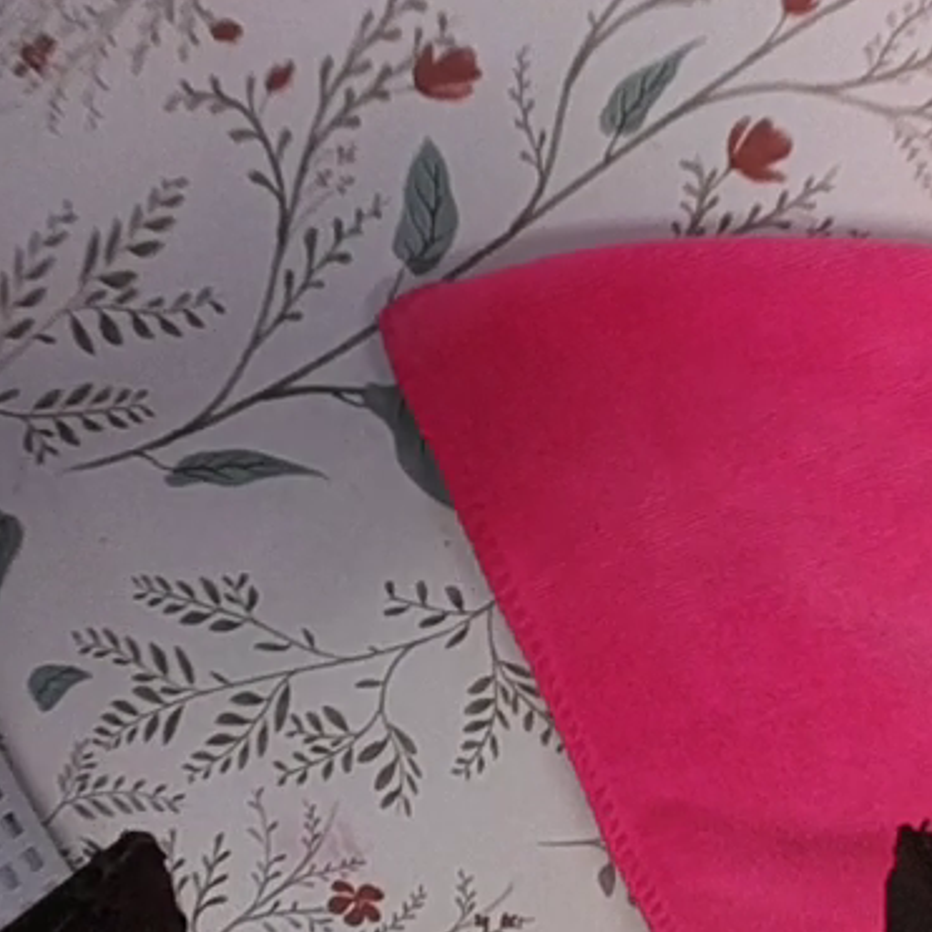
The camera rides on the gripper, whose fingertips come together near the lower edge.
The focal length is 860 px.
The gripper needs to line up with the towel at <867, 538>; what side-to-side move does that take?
Right by 0.071 m
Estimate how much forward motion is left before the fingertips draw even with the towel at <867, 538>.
About 0.085 m
